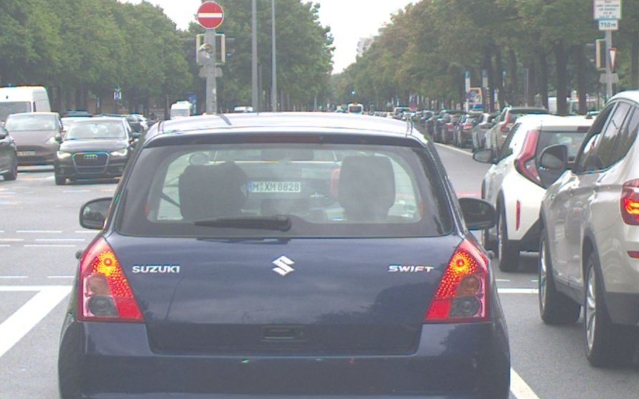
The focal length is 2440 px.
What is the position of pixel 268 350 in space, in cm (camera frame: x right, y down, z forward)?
(-18, 52, 853)

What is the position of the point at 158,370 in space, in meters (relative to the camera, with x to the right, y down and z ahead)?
(-0.56, 0.59, 8.54)

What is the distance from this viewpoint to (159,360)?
8.62 m

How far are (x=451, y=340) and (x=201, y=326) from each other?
0.88 meters

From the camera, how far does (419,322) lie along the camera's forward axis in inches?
338

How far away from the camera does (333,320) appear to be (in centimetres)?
853

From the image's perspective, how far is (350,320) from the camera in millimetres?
8533

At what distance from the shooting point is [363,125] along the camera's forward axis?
954cm

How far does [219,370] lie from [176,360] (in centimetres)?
16

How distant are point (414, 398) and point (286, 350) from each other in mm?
473

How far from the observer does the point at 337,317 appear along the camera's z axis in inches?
336

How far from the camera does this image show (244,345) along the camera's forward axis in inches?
335

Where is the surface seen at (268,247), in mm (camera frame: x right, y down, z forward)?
(-178, 167, 8536)

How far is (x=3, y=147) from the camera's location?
53.9 metres

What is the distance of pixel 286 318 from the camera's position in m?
8.54
